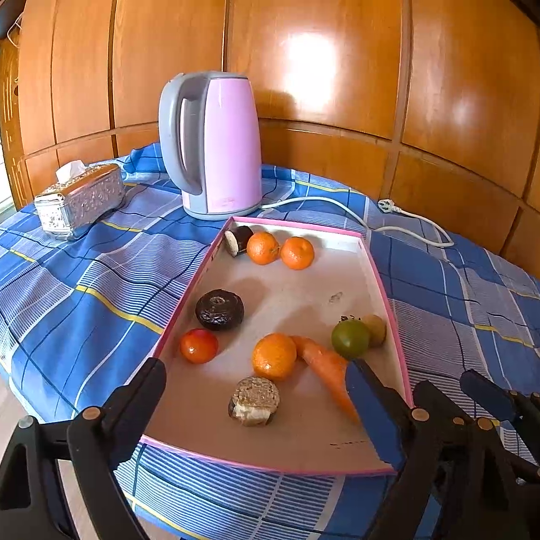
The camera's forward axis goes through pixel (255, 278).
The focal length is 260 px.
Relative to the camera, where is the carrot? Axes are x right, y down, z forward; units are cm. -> [5.6, 5.8, 17.9]
